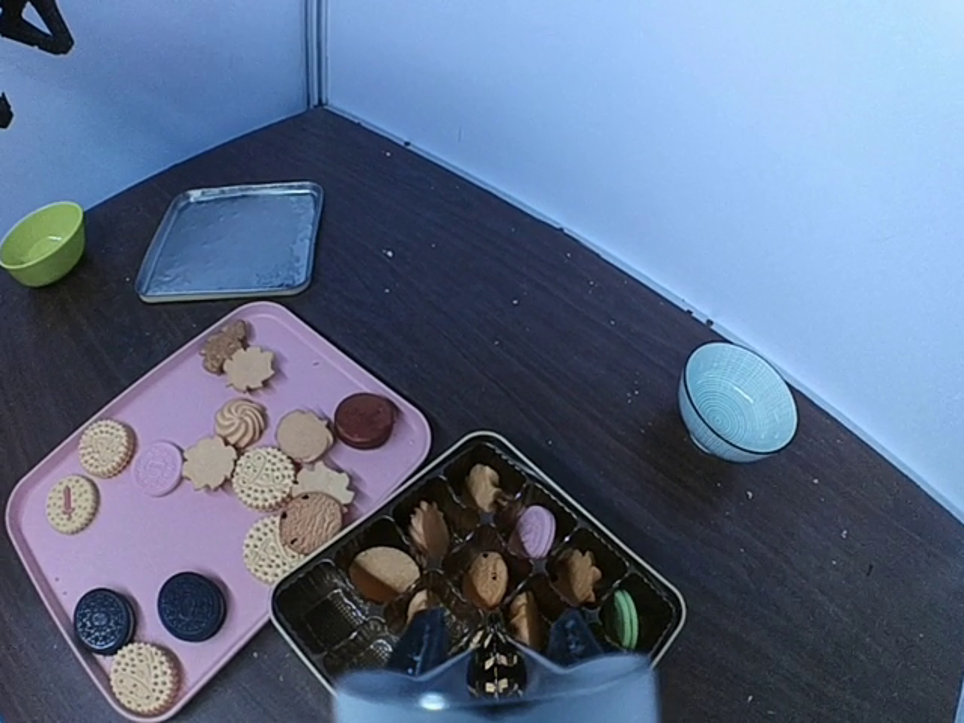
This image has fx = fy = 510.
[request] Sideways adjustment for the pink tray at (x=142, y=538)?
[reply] left by 9.6 inches
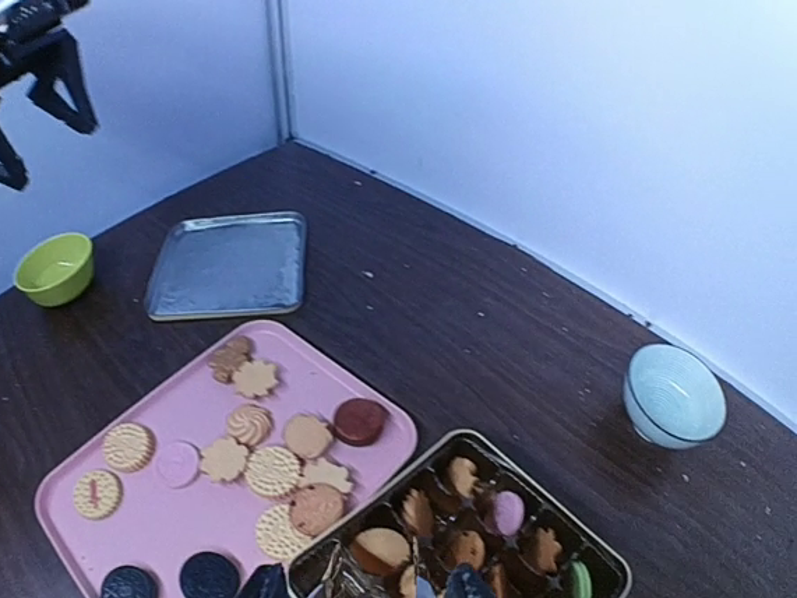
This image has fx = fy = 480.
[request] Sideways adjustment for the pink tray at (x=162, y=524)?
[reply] left by 6.4 inches
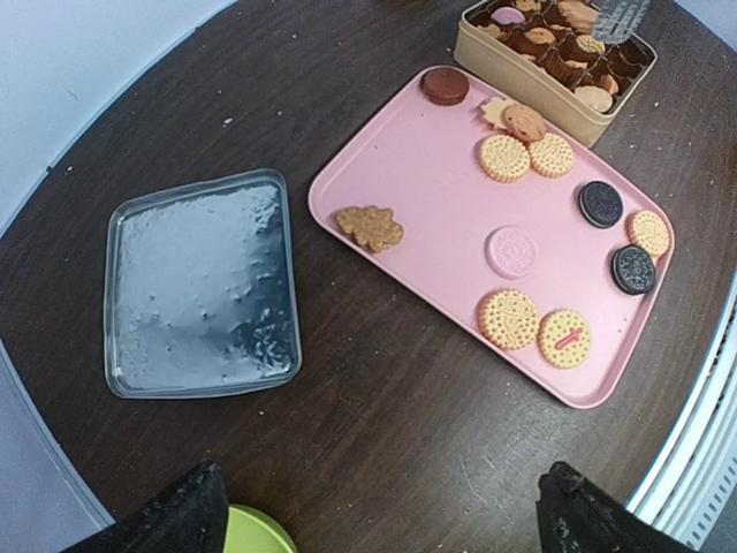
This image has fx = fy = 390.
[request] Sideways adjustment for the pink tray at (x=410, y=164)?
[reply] right by 0.9 inches
